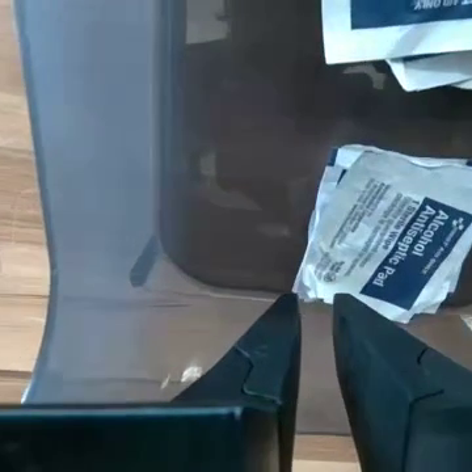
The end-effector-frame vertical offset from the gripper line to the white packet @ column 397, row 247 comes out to 7 millimetres up.
